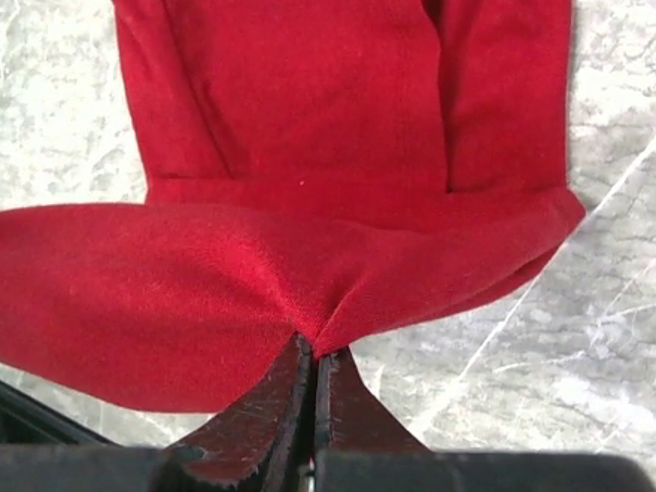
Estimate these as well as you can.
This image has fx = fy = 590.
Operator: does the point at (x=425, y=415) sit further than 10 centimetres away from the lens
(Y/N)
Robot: Y
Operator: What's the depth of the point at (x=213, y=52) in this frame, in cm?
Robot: roughly 34.4 centimetres
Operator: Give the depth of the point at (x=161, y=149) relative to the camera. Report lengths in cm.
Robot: roughly 36.2 centimetres
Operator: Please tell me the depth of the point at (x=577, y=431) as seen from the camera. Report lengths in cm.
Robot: roughly 28.8 centimetres
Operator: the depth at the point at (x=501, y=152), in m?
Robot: roughly 0.280 metres
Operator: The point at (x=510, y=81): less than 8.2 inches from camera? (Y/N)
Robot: N
